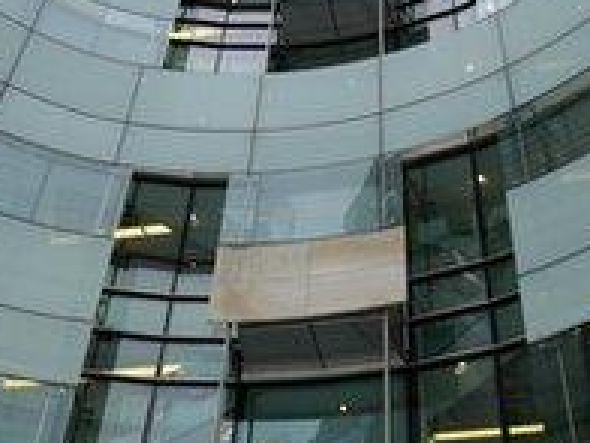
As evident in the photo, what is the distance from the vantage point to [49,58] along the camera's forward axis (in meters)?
18.6

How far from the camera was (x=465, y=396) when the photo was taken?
14059 mm

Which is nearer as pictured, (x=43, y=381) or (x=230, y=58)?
(x=43, y=381)

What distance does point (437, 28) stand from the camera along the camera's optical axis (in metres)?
20.4

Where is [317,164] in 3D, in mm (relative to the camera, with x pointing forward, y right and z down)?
(17991, 445, -1045)

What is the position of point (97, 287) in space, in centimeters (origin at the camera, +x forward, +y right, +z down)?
(1577, -334, 116)

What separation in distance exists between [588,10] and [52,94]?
9933 millimetres

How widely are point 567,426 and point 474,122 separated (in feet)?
22.3

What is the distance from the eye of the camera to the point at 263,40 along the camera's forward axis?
842 inches

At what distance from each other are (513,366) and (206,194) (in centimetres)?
709

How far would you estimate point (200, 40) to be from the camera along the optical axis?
21.2 metres

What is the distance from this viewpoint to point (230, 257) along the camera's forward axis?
16036 millimetres

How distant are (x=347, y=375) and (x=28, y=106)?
25.7 ft

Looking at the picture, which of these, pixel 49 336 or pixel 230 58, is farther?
pixel 230 58

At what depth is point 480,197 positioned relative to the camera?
16.4 metres

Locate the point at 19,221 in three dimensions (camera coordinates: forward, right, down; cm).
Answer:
(1600, -469, 4)

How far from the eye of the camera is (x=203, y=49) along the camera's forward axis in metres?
21.0

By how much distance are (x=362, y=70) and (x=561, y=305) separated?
7851 millimetres

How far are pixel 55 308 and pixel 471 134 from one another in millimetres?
7970

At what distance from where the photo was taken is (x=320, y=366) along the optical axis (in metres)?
15.5
